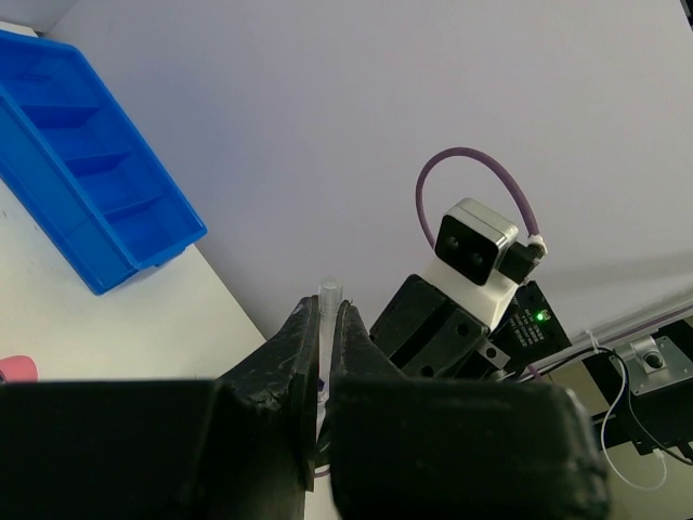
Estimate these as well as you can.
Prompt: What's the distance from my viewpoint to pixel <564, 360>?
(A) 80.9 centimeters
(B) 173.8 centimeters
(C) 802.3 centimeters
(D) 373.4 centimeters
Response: (A)

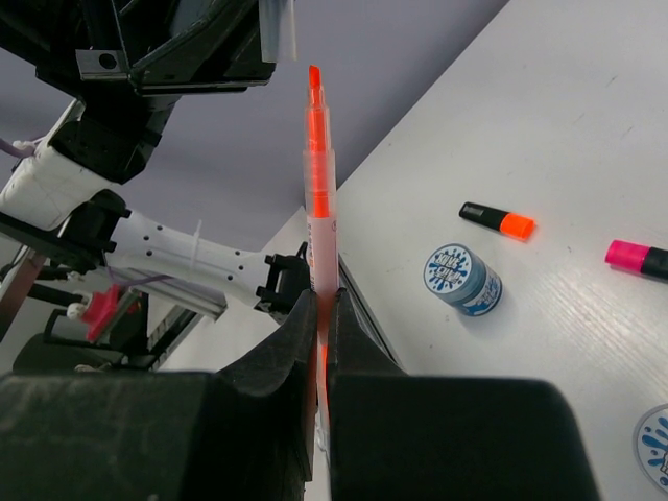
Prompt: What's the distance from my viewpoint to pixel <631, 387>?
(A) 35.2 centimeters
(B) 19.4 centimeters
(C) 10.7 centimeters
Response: (A)

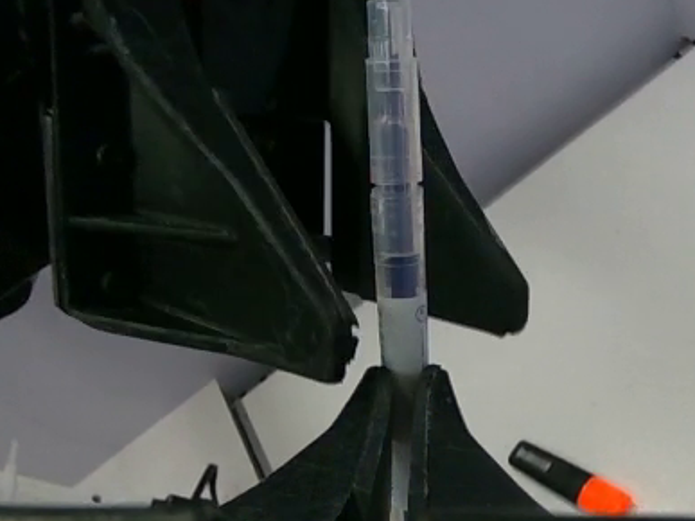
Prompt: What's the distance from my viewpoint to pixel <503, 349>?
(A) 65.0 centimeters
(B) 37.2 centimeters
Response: (A)

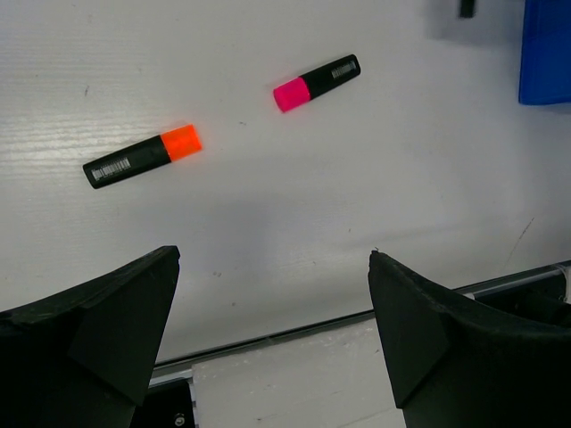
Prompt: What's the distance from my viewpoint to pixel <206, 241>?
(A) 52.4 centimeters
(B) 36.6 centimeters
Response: (B)

